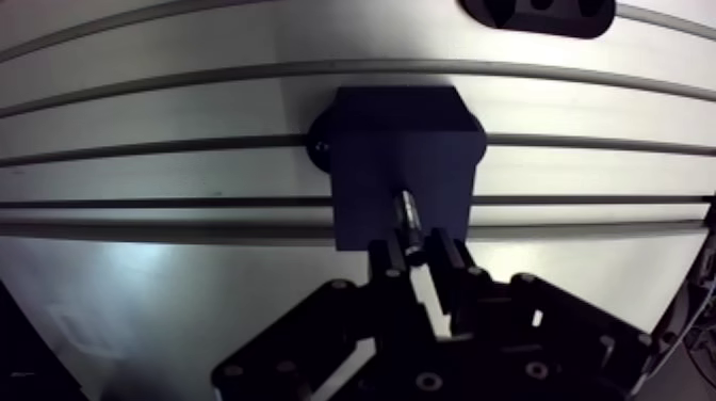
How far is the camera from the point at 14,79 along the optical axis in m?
0.247

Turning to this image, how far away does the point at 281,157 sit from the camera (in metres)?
0.281

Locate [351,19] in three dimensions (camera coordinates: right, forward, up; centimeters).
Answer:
(0.5, 22.4, 10.9)

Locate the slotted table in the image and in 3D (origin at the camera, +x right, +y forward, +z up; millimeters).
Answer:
(160, 116), at (-129, 266, 62)

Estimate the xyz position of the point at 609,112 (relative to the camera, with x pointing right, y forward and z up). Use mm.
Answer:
(190, 241, 66)

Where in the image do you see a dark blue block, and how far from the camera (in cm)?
[400, 149], 19.5 cm

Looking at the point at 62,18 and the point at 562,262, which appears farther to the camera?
the point at 562,262

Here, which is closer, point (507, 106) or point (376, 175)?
point (376, 175)

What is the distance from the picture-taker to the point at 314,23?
22.7 cm

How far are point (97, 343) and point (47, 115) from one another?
12.09 inches

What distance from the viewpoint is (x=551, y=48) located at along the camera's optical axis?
0.728 ft

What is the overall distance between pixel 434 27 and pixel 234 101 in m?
0.136

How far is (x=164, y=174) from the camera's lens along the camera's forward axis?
294mm

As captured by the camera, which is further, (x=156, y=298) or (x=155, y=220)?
(x=156, y=298)

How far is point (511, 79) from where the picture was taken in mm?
237

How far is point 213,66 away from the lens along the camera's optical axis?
9.60 inches

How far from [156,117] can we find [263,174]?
0.295 ft

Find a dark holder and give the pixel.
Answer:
(537, 13)

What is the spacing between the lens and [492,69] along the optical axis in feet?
0.785

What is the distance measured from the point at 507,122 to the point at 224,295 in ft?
0.904
